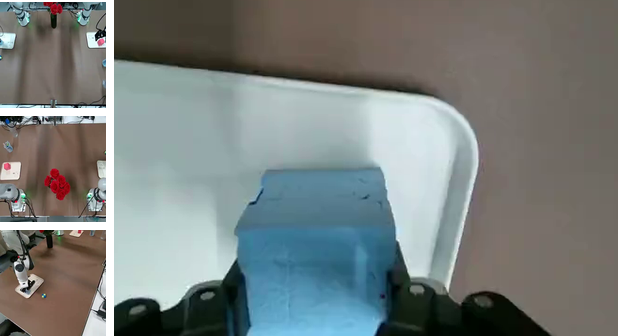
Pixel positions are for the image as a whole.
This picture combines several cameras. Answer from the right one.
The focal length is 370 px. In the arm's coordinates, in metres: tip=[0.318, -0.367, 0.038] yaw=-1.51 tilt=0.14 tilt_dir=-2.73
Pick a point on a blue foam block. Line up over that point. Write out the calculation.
Blue foam block: at (318, 228)
Going straight down, the gripper lands at: (324, 258)
Offset right in the picture ≈ -0.001 m
Offset up in the picture ≈ 0.026 m
Picture right, in the arm's axes = (cos(yaw), sin(yaw)) = (cos(-1.51), sin(-1.51)) = (0.061, -0.998)
Picture up, in the arm's axes = (-sin(yaw), cos(yaw)) = (0.998, 0.061)
Move = offset right * picture right + offset up * picture up = -0.001 * (0.061, -0.998) + 0.026 * (0.998, 0.061) = (0.026, 0.003) m
Target = tip + move = (0.318, -0.367) + (0.026, 0.003) = (0.344, -0.364) m
Distance to move = sqrt(0.026^2 + 0.003^2) = 0.026 m
Lined up to begin with (within 0.02 m)? 0.026 >= 0.02, so no
